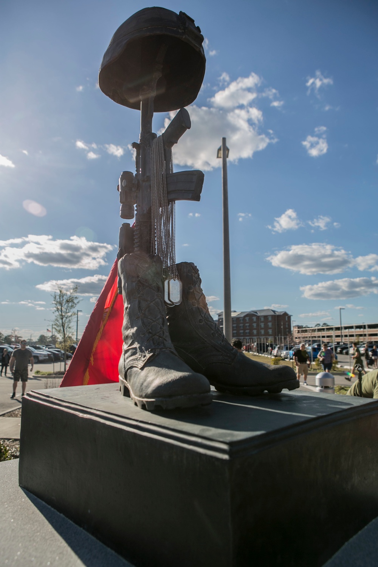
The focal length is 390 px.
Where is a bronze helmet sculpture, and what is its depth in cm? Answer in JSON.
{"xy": [143, 56], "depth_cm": 98.4}
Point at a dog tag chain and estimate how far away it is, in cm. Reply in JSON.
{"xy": [164, 224], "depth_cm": 92.9}
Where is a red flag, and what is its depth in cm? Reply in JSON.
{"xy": [99, 340], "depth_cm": 178.4}
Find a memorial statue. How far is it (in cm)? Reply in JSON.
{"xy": [147, 245], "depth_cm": 93.6}
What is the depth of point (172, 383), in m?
0.583
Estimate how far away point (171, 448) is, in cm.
49.6
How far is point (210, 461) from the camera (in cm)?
46.3
